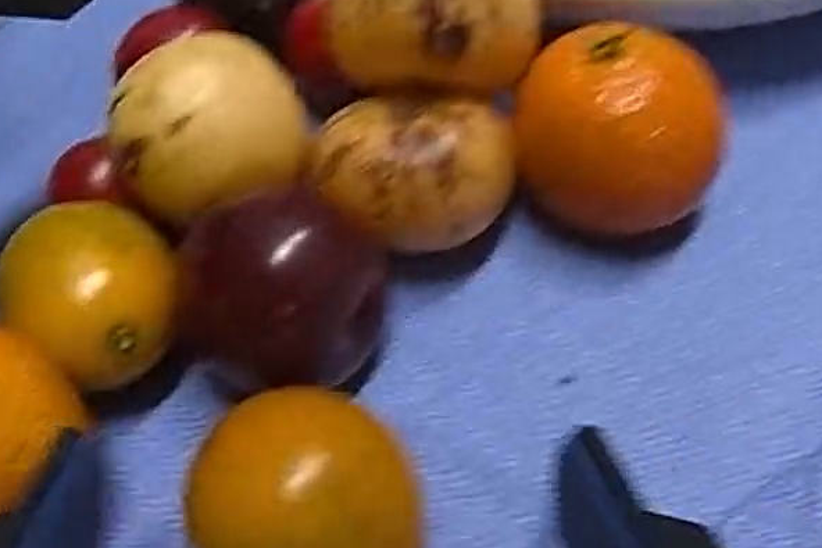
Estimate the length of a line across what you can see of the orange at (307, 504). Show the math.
Actual size ~ 3.7 cm
Endpoints: (182, 504), (424, 504)
Apparent size = 424 - 182 = 242 px
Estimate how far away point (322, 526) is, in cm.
11.7
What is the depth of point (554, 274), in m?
0.17
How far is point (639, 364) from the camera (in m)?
0.16
